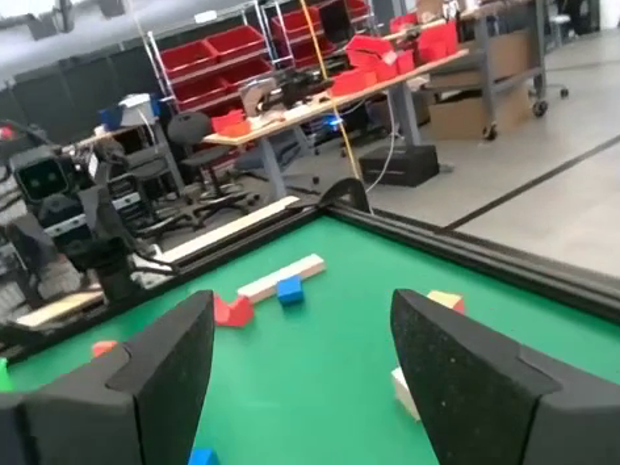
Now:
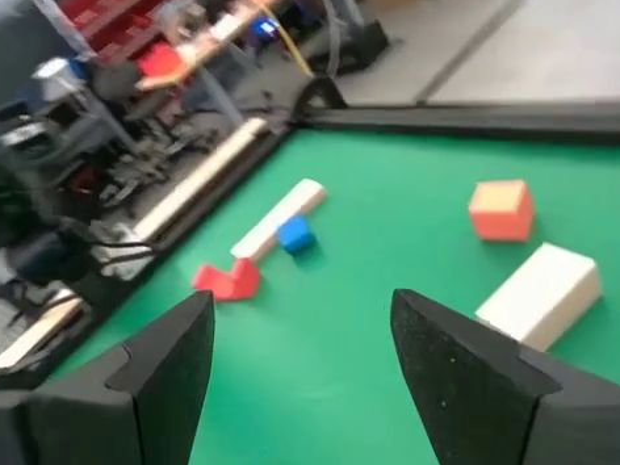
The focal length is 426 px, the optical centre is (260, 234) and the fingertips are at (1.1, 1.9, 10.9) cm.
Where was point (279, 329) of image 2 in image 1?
[257, 357]
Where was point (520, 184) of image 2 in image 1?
[458, 297]
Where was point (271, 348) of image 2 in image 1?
[244, 367]
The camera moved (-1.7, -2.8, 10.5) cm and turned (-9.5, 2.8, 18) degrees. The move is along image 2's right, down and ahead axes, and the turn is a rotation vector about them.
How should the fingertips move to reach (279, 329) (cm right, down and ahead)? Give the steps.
Match in image 1: (257, 357)
Lens distortion: small
With the camera's turn undone = (257, 357) rotated by (9.5, -2.8, -18) degrees = (263, 283)
Parallax in y = 283 - 329 = -46 px
Pixels from centre = 283 - 234 = 49 px
Depth = (focal length * move down - pixels from centre * move ahead) / parallax = (426 * (-2.8) - 49 * 10.5) / (-46) = (-1192.8 - 514.5) / (-46) = -1707.3 / (-46) = 37.1 cm
Right of the camera = (x - centre x) * depth / focal length = (279 - 260) * 37.1 / 426 = 1.7 cm
Down from the camera = (y - centre y) * depth / focal length = (329 - 234) * 37.1 / 426 = 8.3 cm
Offset = (right, down, depth) - fingertips = (1.7, 8.3, 37.1) - (1.1, 1.9, 10.9) = (0.6, 6.4, 26.2) cm
If I closed now, would that point be between the fingertips? no
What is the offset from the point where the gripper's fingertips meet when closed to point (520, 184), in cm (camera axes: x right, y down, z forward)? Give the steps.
Match in image 1: (458, 297)
Lens distortion: small
With the camera's turn undone = (458, 297) rotated by (9.5, -2.8, -18) degrees = (432, 167)
Parallax in x = 432 - 520 = -88 px
Pixels from centre = 432 - 260 = 172 px
Depth = (focal length * move right - pixels from centre * move ahead) / parallax = (426 * (-1.7) - 172 * 10.5) / (-88) = (-724.2 - 1806) / (-88) = -2530.2 / (-88) = 28.8 cm
Right of the camera: about 17.8 cm
Down from the camera: about -3.4 cm
Offset = (right, down, depth) - fingertips = (17.8, -3.4, 28.8) - (1.1, 1.9, 10.9) = (16.7, -5.3, 17.9) cm
If I closed now, would that point be between the fingertips? no
